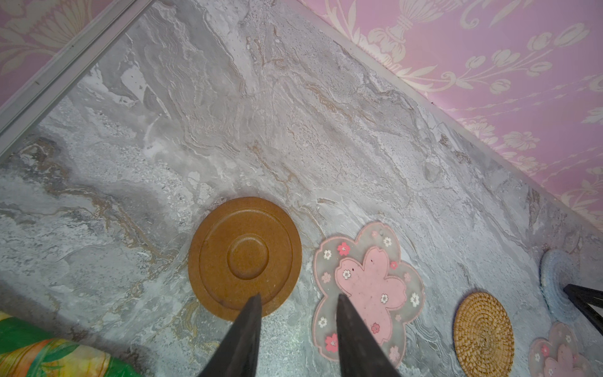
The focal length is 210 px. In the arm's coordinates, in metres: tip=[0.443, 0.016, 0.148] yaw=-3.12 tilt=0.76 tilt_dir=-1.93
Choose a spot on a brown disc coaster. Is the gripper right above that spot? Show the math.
Brown disc coaster: pixel (246, 246)
Where the gripper would land: (257, 268)
Offset right in the picture ~ -0.013 m
Offset up in the picture ~ 0.019 m
Picture right, in the arm's axes = (cos(yaw), sin(yaw)) = (cos(-3.12), sin(-3.12)) = (-1.000, -0.022)
Picture up, in the arm's axes = (-sin(yaw), cos(yaw)) = (0.022, -1.000)
Move = offset right * picture right + offset up * picture up = -0.013 * (-1.000, -0.022) + 0.019 * (0.022, -1.000) = (0.013, -0.019) m
New position = tip + move = (0.443, 0.016) + (0.013, -0.019) = (0.456, -0.003) m
Distance to move = sqrt(0.013**2 + (-0.019)**2) = 0.023 m
Lined up (within 0.02 m)? 0.023 >= 0.02, so no
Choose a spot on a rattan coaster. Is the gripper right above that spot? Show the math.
Rattan coaster: pixel (484, 344)
Where the gripper would land: (257, 268)
Offset right in the picture ~ 0.303 m
Offset up in the picture ~ -0.105 m
Picture right, in the arm's axes = (cos(yaw), sin(yaw)) = (cos(-3.12), sin(-3.12)) = (-1.000, -0.022)
Picture up, in the arm's axes = (-sin(yaw), cos(yaw)) = (0.022, -1.000)
Move = offset right * picture right + offset up * picture up = 0.303 * (-1.000, -0.022) + (-0.105) * (0.022, -1.000) = (-0.305, 0.098) m
New position = tip + move = (0.443, 0.016) + (-0.305, 0.098) = (0.138, 0.114) m
Distance to move = sqrt((-0.305)**2 + 0.098**2) = 0.320 m
Lined up (within 0.02 m)? 0.320 >= 0.02, so no
